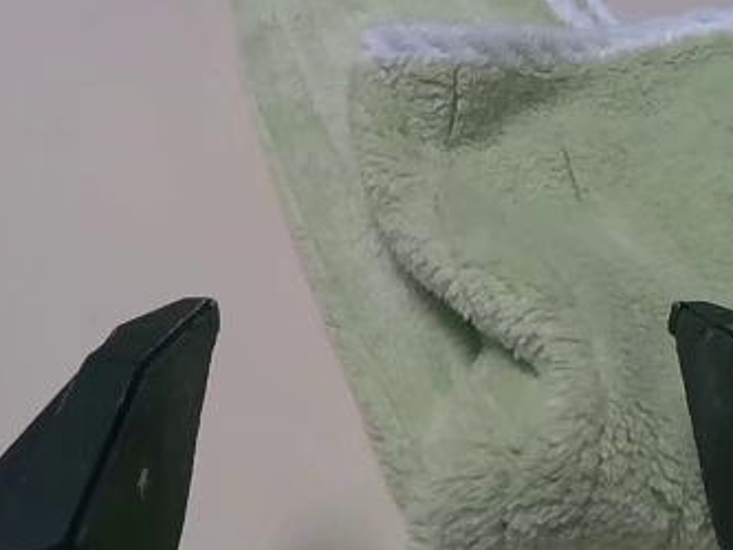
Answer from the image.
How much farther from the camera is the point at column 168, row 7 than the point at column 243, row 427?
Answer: Around 13.8 cm deeper.
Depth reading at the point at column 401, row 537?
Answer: The camera is 15.6 cm from the point at column 401, row 537.
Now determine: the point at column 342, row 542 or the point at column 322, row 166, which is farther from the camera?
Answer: The point at column 322, row 166.
